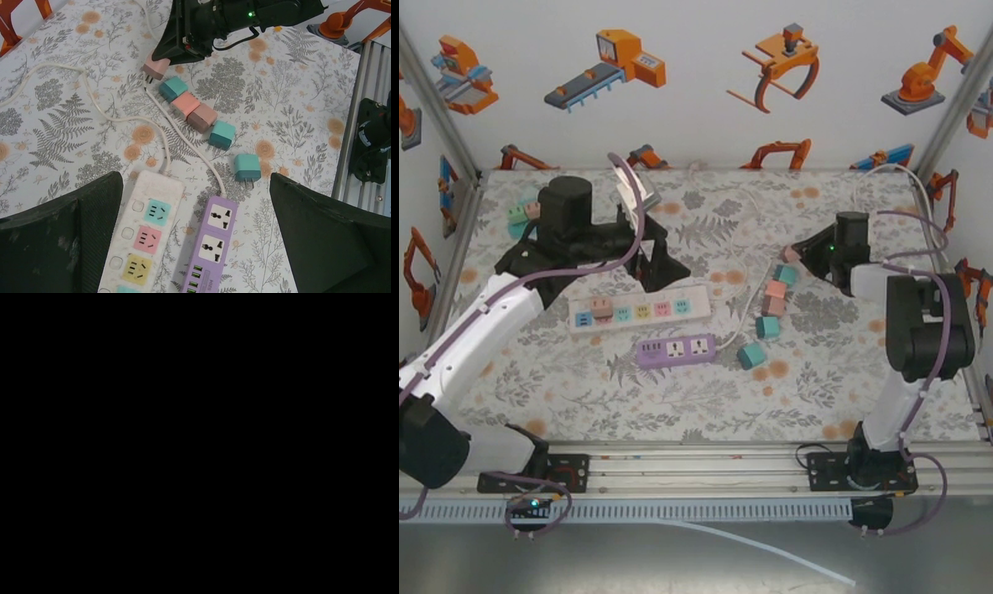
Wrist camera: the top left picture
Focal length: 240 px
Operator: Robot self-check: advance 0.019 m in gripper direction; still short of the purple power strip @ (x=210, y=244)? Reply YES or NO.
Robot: YES
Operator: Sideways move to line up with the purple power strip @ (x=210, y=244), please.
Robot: About 2.5 cm right.
